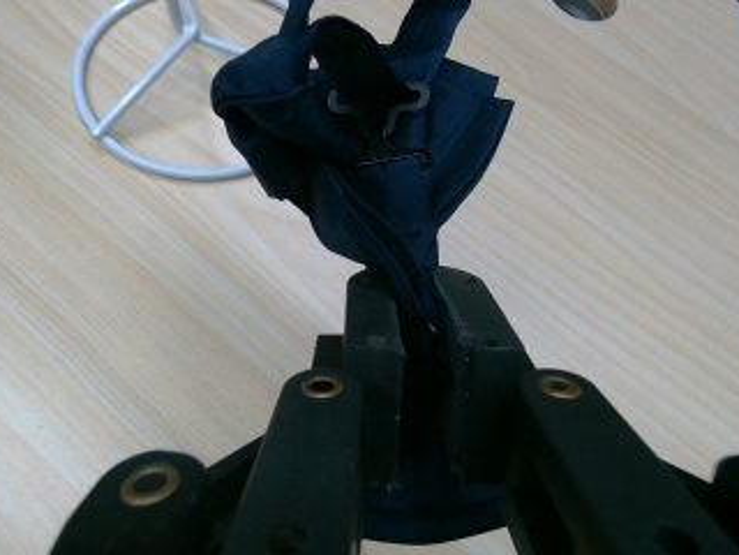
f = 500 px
Operator: Estimate how far from the lens the spot at (430, 218) is.
Robot: About 3.9 in.
Operator: If I'm looking through this camera, how far away is the spot at (31, 61)?
Robot: About 10.4 in.
Operator: Which of the dark cloth at (375, 151) and the spot at (490, 269) is at the front, depth-wise?
Robot: The dark cloth at (375, 151).
Operator: Find the distance between the spot at (550, 308) and the camera.
Robot: About 9.8 in.
Operator: Work out how far the dark cloth at (375, 151) is from the spot at (31, 61).
Robot: About 10.4 in.
Operator: Can you tell how far the spot at (24, 151) is from the camera?
Robot: About 9.6 in.
Operator: From where this photo was taken, how far away is the spot at (148, 297)?
Robot: About 8.8 in.
